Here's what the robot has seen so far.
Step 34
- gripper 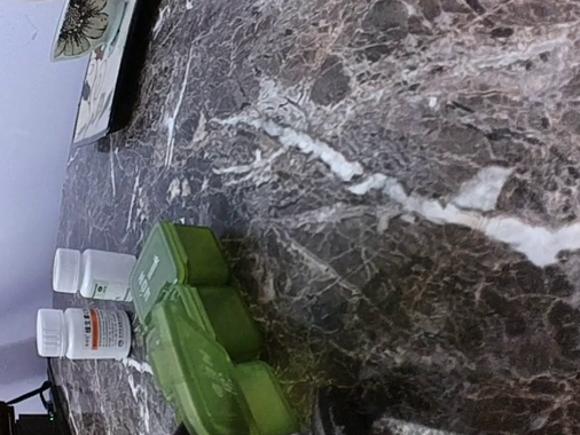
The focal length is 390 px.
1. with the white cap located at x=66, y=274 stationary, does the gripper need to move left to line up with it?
Yes.
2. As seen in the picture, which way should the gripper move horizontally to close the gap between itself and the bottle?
Left.
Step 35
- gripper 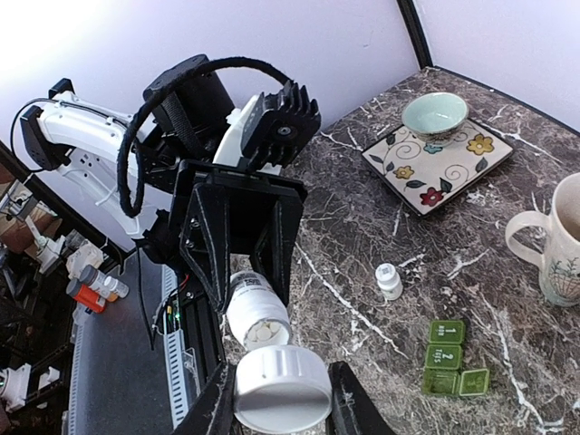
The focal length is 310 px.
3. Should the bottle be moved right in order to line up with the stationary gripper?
No.
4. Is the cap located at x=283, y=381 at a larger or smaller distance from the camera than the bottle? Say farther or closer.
Closer.
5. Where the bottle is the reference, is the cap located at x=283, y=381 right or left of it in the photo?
Left.
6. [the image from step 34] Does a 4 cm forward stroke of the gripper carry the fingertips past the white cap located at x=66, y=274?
No.
